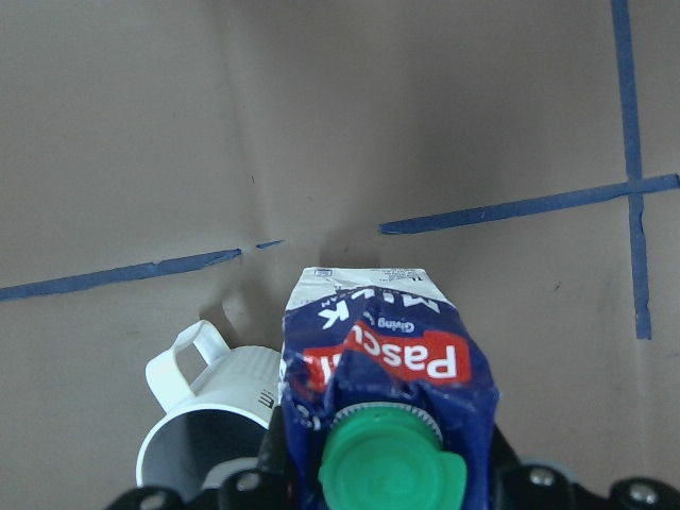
(1) From this vantage point, how far off is the point at (412, 370)? Round it.
Solution: 15 centimeters.
(2) From this vantage point, how far off is the point at (27, 442)? Round it.
Solution: 34 centimeters.
(3) From this vantage point, how far off is the point at (568, 139)? Round it.
Solution: 31 centimeters.
(4) From this vantage point, how far off is the point at (460, 294)? Round it.
Solution: 33 centimeters.
(5) From this vantage point, how far off is the point at (240, 296)? Round it.
Solution: 33 centimeters.
